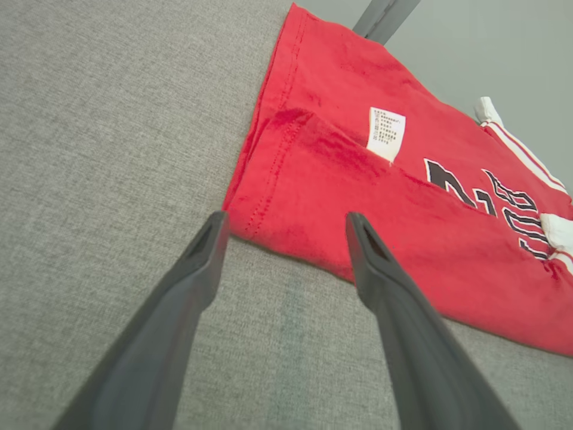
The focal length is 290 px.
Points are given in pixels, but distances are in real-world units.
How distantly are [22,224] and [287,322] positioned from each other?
0.114 meters

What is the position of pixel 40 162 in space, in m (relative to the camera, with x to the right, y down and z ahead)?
(-0.102, -0.022, 0.114)

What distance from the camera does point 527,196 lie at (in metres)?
0.291

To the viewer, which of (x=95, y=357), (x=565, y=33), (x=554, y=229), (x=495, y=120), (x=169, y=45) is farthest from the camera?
(x=565, y=33)

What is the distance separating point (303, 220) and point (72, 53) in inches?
5.83

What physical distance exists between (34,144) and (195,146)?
68 millimetres

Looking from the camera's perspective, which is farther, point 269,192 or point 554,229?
point 554,229

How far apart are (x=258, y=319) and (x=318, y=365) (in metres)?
0.035

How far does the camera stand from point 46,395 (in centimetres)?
9.1

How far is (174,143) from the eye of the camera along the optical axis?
144 millimetres

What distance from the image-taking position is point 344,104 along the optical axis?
0.728 feet

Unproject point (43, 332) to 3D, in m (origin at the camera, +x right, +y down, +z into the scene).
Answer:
(-0.084, 0.041, 0.096)

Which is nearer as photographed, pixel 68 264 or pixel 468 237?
pixel 68 264

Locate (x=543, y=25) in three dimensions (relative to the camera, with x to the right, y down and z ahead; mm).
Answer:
(493, -362, 526)

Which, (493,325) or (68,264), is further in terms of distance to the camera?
(493,325)

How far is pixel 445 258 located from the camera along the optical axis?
18.2 centimetres

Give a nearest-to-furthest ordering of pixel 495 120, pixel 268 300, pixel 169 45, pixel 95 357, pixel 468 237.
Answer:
pixel 95 357 → pixel 268 300 → pixel 169 45 → pixel 468 237 → pixel 495 120

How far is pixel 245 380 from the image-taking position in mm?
118

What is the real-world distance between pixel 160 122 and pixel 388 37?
60.7 centimetres

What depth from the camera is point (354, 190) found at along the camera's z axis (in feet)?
0.572

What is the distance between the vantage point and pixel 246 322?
4.98 inches

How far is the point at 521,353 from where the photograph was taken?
196 millimetres

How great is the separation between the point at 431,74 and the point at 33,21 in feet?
2.321
